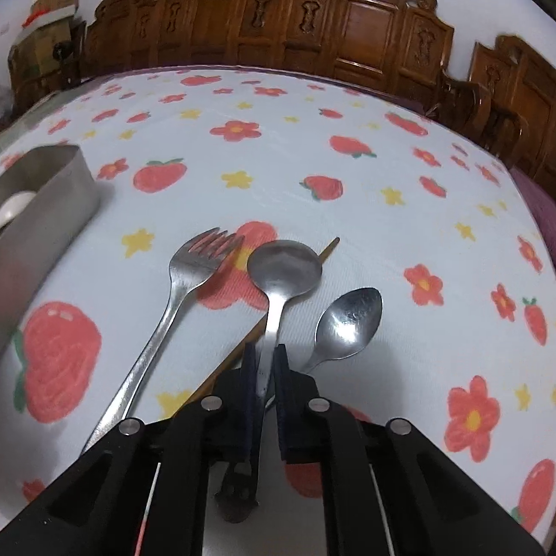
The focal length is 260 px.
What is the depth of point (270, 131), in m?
0.252
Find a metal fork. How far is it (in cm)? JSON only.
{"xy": [180, 282], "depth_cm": 13.6}
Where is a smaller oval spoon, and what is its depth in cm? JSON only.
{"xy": [347, 318], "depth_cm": 12.7}
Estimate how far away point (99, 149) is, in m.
0.238
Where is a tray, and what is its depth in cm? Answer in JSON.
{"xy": [65, 188], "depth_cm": 13.6}
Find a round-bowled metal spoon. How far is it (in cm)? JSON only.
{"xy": [284, 268], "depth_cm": 14.7}
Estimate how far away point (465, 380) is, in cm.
12.4
